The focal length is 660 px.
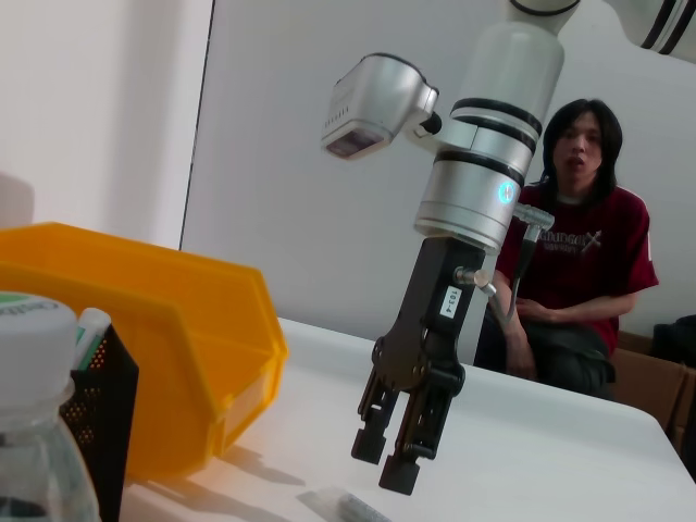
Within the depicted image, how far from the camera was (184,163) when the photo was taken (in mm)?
844

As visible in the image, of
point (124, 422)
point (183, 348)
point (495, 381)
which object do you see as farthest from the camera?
point (495, 381)

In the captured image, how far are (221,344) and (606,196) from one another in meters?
1.82

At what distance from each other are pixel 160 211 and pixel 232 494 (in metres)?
0.47

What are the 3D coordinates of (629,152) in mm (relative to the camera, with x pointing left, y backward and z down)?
(-1106, -2567, -429)

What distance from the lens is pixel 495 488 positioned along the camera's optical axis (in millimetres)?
500

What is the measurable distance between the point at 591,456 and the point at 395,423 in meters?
0.18

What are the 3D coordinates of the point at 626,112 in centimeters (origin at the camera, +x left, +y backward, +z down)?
(-108.9, -254.7, -57.9)

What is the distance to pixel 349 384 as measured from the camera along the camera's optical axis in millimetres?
651

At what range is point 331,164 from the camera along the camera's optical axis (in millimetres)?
830

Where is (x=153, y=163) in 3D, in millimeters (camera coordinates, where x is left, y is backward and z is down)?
(218, -776, -118)

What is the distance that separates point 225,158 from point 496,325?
4.654 ft

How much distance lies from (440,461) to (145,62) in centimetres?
50.8

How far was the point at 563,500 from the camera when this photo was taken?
501mm

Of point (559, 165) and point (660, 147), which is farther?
point (660, 147)

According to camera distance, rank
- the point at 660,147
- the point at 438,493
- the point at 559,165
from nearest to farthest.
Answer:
the point at 438,493, the point at 559,165, the point at 660,147

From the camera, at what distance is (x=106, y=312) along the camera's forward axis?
38.5 centimetres

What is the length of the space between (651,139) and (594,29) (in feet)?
1.54

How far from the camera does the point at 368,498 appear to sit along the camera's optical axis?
0.45 metres

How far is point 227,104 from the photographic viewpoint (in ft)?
2.76

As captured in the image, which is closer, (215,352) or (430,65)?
(215,352)

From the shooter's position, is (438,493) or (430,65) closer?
(438,493)

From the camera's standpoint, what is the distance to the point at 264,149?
0.84 metres
